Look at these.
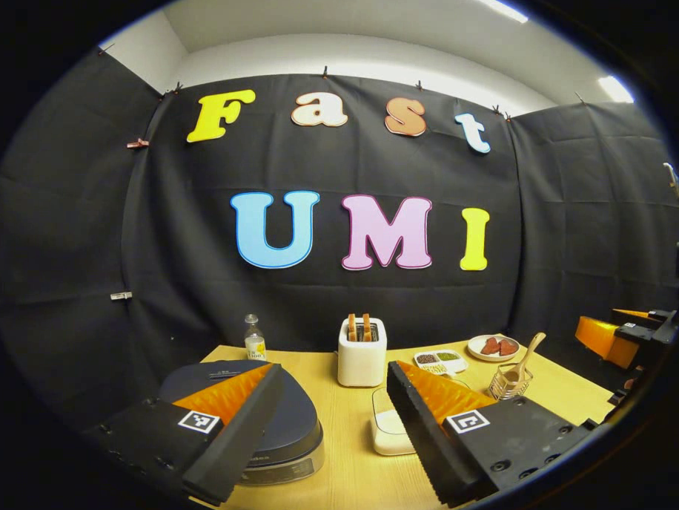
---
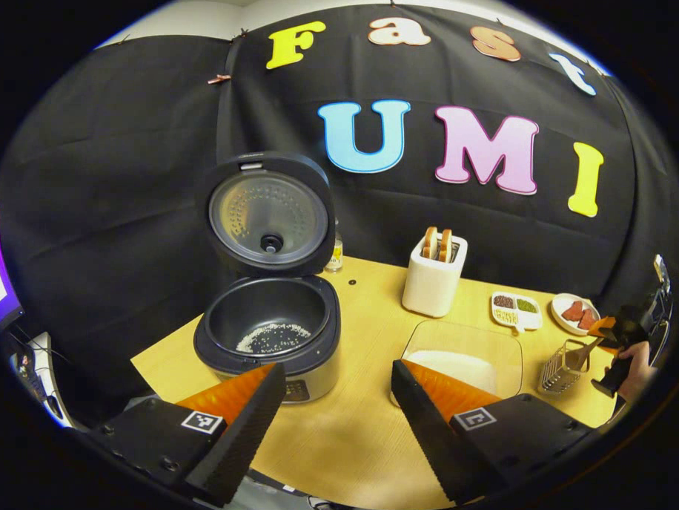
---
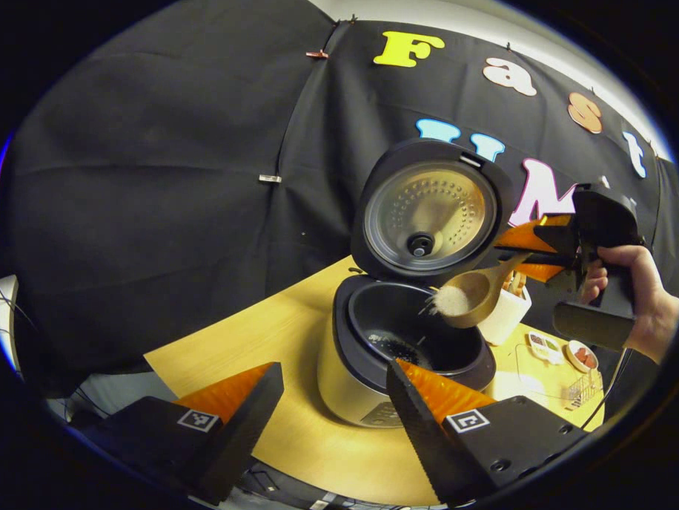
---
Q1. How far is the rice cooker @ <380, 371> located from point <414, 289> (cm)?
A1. ~18.9 cm.

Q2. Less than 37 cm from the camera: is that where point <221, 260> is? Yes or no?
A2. No.

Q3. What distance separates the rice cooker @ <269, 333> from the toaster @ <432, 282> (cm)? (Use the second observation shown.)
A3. ~35.3 cm.

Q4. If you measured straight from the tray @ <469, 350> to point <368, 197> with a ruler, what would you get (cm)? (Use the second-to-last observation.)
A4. ~58.0 cm.

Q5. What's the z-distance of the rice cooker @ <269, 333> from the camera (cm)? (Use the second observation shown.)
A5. ~42.1 cm.

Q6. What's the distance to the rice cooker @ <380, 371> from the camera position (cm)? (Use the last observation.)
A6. ~20.5 cm.

